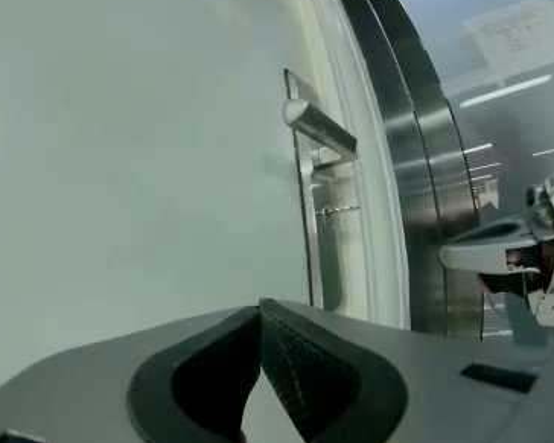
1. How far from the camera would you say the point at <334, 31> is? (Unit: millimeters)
Roughly 359 millimeters from the viewpoint.
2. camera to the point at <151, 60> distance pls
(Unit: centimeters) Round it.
I'd say 13 centimeters.
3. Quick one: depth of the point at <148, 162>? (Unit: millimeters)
The camera is 134 millimeters from the point at <148, 162>.
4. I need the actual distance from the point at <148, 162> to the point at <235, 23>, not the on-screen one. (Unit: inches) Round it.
I'd say 8 inches.
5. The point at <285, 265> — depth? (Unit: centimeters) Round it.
I'd estimate 23 centimeters.
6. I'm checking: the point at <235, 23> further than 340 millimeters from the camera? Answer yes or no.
no
